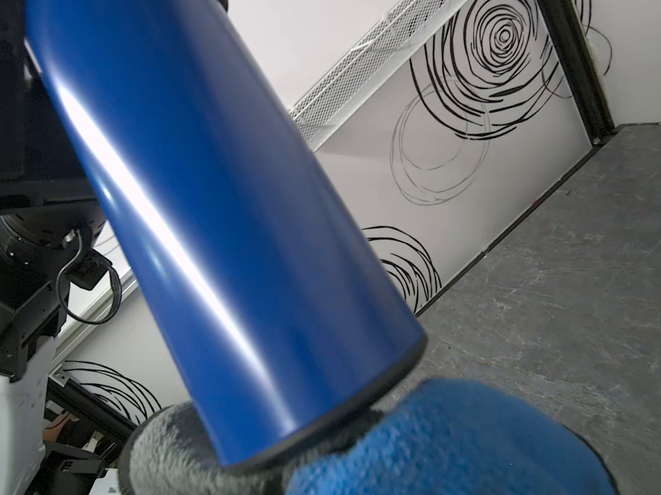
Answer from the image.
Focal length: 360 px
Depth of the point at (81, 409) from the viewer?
56.2cm.
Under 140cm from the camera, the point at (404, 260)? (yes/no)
Yes.
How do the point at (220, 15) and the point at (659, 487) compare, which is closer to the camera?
The point at (220, 15).
